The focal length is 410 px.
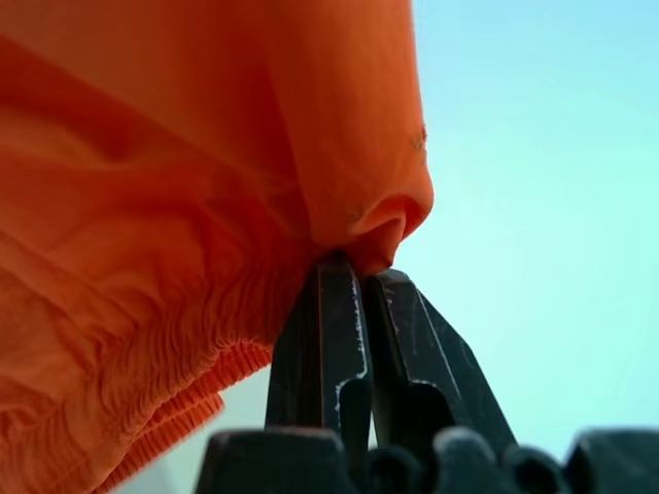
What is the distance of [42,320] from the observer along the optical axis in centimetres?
11.5

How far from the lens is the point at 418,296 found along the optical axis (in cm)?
7.3

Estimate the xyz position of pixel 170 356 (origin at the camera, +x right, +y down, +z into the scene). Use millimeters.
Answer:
(-41, 30, 107)

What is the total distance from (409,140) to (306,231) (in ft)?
0.10

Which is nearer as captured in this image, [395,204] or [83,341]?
[395,204]

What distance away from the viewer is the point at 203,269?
0.343 feet

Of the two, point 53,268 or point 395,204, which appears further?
point 53,268

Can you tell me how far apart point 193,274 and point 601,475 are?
0.09 m

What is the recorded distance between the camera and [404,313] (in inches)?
2.75

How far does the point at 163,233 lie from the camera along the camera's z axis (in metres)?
0.10

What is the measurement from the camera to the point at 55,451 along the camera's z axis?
119mm

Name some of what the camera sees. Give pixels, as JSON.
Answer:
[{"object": "gathered waistband", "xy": [154, 411]}]

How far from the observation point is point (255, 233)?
0.322 ft

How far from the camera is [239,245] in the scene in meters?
0.10

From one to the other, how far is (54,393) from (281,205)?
0.09 m

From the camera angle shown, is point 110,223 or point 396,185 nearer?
point 396,185

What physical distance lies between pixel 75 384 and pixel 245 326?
0.06 m

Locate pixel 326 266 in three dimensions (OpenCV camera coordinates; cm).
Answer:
(0.0, 0.4, 7.5)
